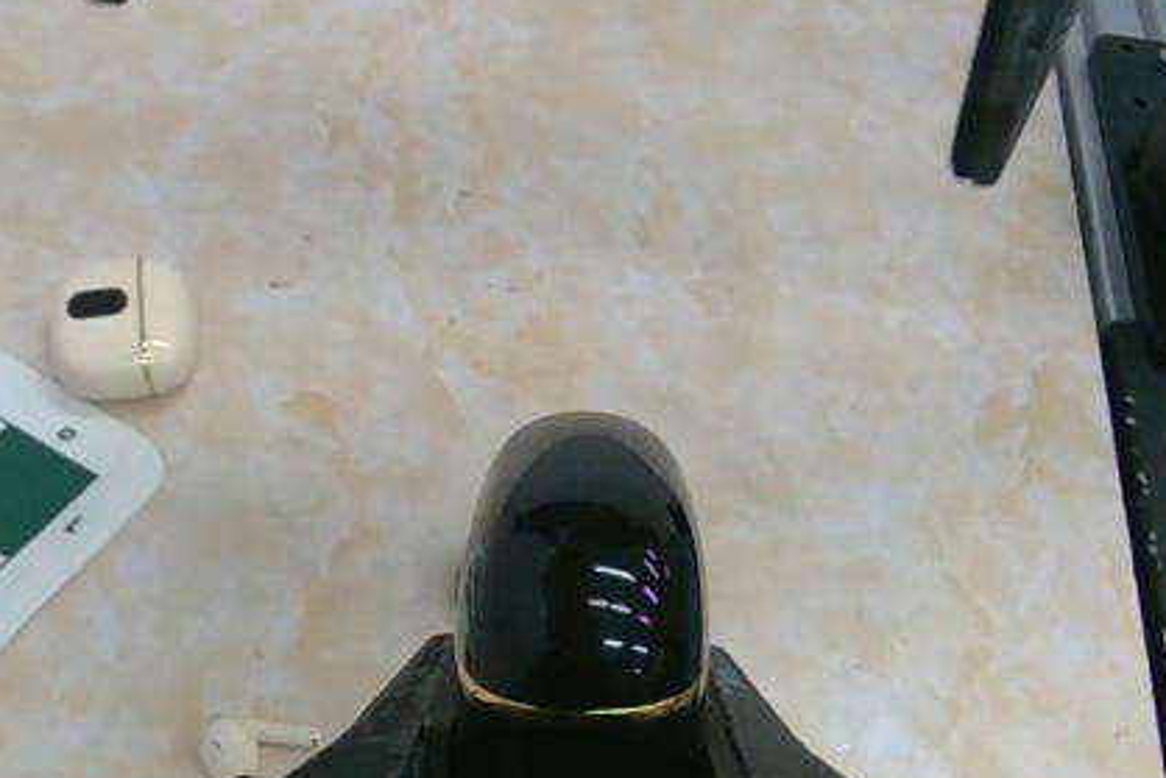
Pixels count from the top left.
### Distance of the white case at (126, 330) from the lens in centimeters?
That's 38 centimeters.

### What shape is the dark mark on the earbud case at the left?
The dark mark is a rounded oblong, like a pill.

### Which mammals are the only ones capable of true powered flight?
Bats

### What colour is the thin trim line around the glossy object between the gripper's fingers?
The thin trim line is gold.

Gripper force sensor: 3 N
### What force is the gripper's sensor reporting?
The gripper's force sensor reports 3 N.

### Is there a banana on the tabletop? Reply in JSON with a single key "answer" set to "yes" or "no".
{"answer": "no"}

